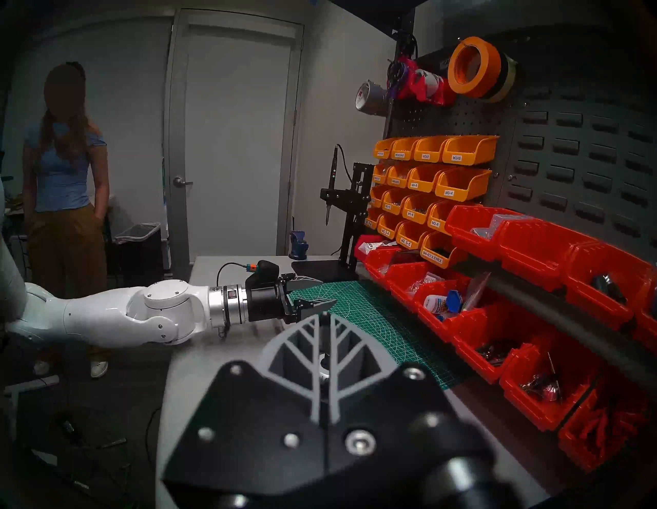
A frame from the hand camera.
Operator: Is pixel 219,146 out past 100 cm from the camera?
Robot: yep
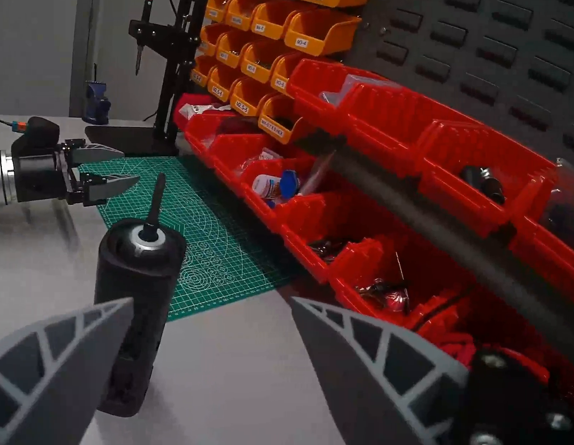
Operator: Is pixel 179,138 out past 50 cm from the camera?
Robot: yep
